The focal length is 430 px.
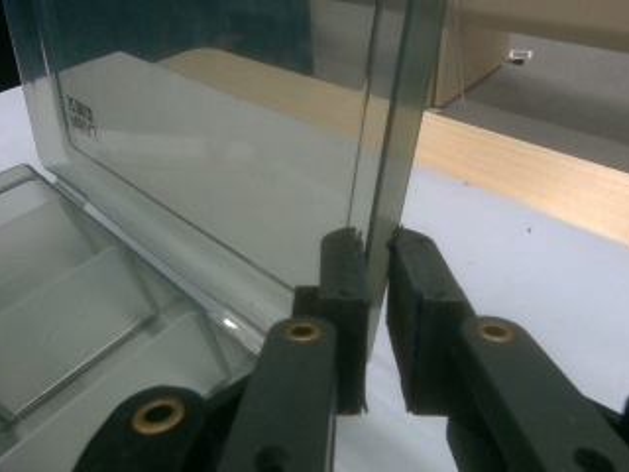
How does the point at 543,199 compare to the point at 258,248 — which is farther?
the point at 543,199

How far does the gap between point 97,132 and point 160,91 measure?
0.06m

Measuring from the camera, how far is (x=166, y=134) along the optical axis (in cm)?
18.6

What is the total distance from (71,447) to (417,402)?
89mm

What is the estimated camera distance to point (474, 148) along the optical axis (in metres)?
0.30

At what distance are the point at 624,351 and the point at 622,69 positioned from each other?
2.25 m

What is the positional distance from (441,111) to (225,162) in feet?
5.52

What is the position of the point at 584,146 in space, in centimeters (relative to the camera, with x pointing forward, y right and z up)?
(142.8, 93.4, 30.9)

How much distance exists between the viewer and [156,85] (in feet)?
0.59

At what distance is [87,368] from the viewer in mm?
170

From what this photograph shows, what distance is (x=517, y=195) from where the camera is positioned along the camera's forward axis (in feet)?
0.85

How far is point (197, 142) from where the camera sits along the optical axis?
176 millimetres

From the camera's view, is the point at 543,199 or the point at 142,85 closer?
the point at 142,85

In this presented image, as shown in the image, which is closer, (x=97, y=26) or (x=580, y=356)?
(x=580, y=356)

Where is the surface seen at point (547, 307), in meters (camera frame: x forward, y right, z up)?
(0.171, 0.096, -0.030)

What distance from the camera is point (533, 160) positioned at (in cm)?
28.3

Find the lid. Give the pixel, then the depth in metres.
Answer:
(213, 156), 0.173 metres

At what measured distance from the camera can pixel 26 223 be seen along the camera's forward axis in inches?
7.09
